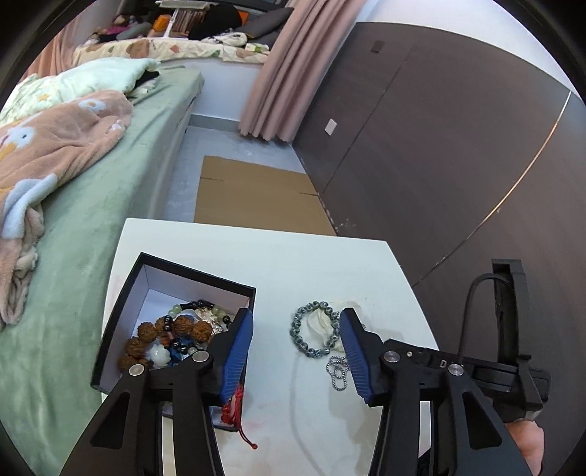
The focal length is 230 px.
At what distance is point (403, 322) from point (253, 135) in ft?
5.093

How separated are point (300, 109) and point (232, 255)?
151.8 centimetres

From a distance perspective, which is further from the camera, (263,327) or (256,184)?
(256,184)

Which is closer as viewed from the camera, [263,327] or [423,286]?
[263,327]

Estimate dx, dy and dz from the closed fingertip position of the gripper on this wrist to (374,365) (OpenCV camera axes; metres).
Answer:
(0.028, 0.004, -0.061)

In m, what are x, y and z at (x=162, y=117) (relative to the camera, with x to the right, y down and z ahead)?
(-0.364, -0.377, 0.455)

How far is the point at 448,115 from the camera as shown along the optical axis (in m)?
0.560

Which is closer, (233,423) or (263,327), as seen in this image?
(233,423)

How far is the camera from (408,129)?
2.421 ft

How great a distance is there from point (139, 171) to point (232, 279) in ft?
0.926

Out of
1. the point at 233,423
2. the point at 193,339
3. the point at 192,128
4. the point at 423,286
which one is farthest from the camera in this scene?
the point at 192,128

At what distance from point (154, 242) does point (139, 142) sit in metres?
0.301

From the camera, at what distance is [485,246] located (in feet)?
1.606

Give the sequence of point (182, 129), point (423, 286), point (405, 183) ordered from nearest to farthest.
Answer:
1. point (423, 286)
2. point (405, 183)
3. point (182, 129)

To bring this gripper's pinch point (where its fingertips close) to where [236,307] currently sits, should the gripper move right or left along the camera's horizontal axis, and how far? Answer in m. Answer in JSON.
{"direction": "left", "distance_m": 0.055}

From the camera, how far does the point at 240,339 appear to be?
89mm

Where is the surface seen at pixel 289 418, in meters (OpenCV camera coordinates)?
(-0.005, 0.158, 0.176)

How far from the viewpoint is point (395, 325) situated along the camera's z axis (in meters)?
0.302

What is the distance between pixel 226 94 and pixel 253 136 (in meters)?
0.392

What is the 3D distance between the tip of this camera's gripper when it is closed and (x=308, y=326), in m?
0.131

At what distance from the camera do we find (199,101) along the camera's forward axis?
4.038ft

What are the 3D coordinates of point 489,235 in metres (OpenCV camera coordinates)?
(0.571, -0.056, 0.480)

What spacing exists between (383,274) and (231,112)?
1.620 meters

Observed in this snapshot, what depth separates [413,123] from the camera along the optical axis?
2.331 ft

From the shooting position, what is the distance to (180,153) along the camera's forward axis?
1.105 metres

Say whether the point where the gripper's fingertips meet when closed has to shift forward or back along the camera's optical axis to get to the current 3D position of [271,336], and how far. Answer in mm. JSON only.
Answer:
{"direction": "forward", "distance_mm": 97}

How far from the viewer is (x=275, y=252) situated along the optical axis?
0.303 m
